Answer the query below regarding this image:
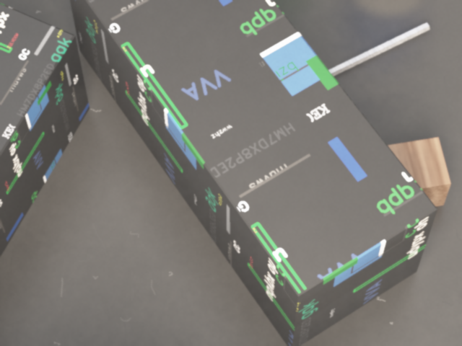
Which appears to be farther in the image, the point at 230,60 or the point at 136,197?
the point at 136,197

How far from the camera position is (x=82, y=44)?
0.68 meters

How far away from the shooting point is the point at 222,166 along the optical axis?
0.59 m

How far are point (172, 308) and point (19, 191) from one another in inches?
3.47

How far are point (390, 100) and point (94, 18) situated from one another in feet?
0.51

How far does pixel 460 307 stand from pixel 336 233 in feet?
0.32

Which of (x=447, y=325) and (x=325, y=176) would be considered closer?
(x=325, y=176)

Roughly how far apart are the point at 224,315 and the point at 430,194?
0.11 m

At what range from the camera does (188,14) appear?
62.1cm

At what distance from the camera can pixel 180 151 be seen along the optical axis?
0.62m

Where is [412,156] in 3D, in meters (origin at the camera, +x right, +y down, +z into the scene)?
(0.084, -0.008, 0.646)

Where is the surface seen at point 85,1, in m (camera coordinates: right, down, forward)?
(-0.065, -0.077, 0.626)

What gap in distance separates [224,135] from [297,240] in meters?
0.06

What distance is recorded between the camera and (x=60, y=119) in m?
0.65

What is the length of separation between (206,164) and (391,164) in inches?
3.08

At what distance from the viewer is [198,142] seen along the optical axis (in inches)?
23.38

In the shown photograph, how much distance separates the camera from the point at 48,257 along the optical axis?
0.65m

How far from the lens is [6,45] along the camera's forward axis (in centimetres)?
61.7

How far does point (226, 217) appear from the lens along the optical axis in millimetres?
604

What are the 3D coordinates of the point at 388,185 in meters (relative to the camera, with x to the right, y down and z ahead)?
(0.066, 0.005, 0.585)
